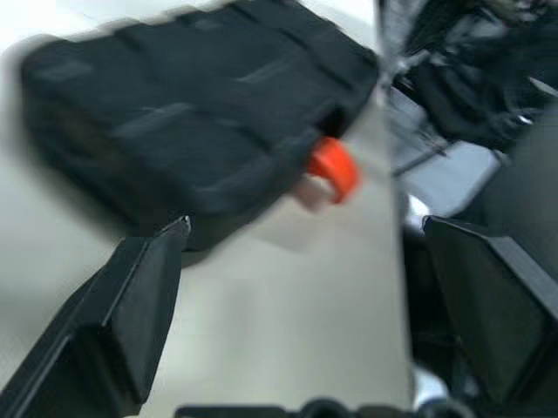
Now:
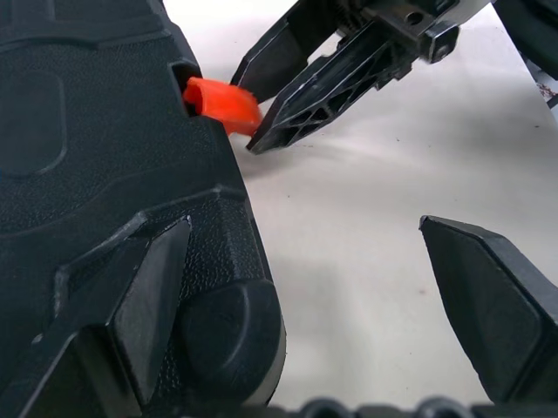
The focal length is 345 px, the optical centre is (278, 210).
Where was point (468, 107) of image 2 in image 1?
hidden
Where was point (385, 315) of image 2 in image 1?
hidden
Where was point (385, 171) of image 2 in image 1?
hidden
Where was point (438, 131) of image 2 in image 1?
hidden
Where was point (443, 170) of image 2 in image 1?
hidden
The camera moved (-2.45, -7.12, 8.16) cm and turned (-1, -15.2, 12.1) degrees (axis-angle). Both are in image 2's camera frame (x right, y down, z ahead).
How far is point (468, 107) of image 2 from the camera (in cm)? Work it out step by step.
Match in image 1: hidden, so can't triangulate
Estimated depth ≈ 22.4 cm
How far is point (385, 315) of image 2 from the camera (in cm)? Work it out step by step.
Match in image 1: hidden, so can't triangulate
Estimated depth ≈ 14.2 cm
